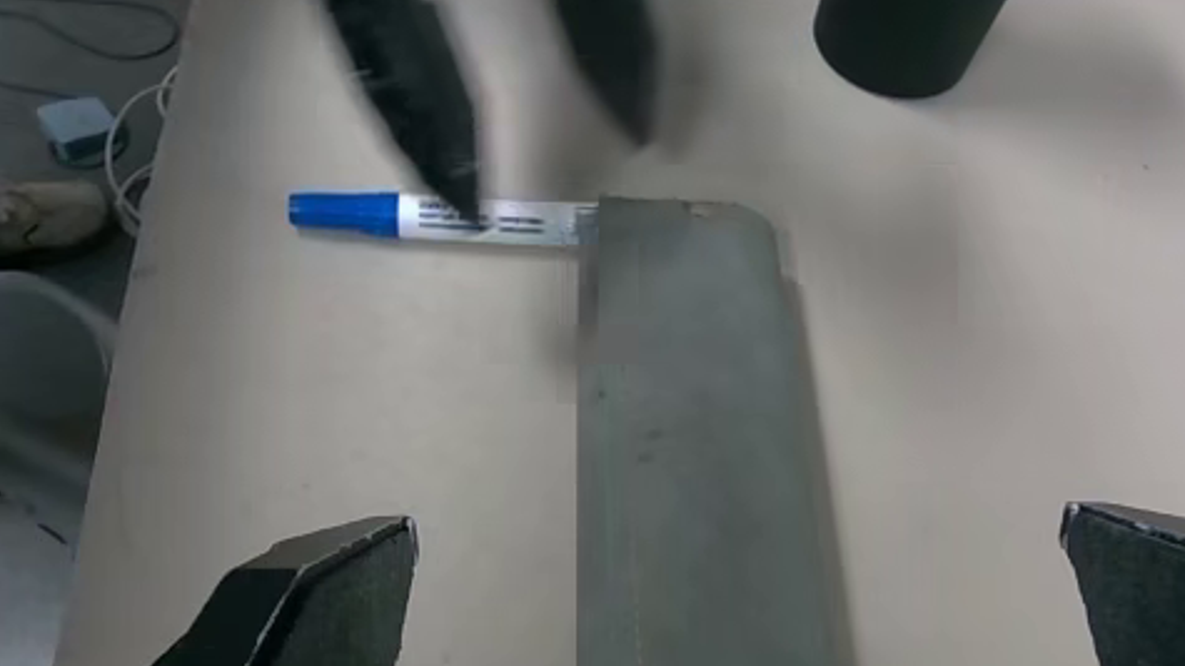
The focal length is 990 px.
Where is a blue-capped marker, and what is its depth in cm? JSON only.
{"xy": [380, 213], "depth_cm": 26.5}
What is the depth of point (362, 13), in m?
0.213
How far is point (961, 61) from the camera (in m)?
0.323
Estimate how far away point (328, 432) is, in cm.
23.5
